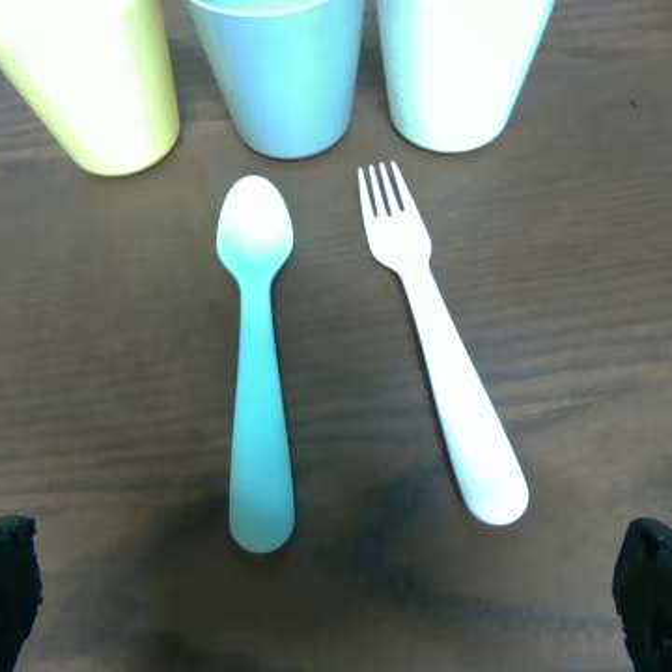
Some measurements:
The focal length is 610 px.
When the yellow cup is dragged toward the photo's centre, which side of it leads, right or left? right
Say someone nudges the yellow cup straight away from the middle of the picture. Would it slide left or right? left
